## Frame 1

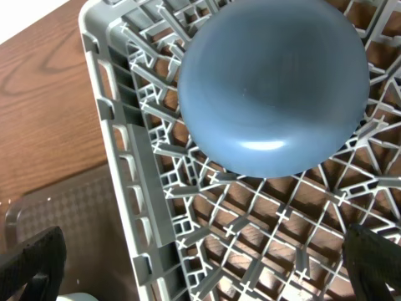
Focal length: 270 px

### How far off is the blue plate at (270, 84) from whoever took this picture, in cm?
24.3 cm.

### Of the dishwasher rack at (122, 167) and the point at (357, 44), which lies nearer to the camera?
The point at (357, 44).

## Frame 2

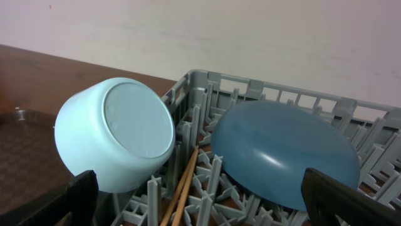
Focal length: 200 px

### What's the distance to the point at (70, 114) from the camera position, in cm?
17.5 cm.

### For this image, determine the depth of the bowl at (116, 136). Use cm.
16.8 cm.

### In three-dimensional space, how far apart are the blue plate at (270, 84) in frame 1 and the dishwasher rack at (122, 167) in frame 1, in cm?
19.6 cm.

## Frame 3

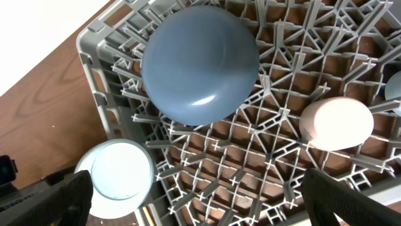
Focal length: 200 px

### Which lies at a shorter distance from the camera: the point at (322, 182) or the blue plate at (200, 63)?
The point at (322, 182).

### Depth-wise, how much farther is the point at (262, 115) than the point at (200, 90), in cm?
6.3 cm.

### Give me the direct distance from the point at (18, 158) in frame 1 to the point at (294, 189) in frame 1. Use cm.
49.0 cm.

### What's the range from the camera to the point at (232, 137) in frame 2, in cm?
25.3 cm.

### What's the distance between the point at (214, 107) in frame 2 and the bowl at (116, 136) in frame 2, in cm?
34.4 cm.

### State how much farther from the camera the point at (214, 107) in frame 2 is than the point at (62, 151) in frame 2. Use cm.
32.5 cm.

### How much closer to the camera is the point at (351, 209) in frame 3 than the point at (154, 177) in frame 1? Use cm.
30.6 cm.

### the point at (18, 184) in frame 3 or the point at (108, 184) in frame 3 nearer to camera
The point at (108, 184) in frame 3.

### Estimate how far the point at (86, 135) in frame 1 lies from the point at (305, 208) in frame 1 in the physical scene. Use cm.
35.5 cm.

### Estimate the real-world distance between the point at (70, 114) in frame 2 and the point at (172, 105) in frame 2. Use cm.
20.0 cm.

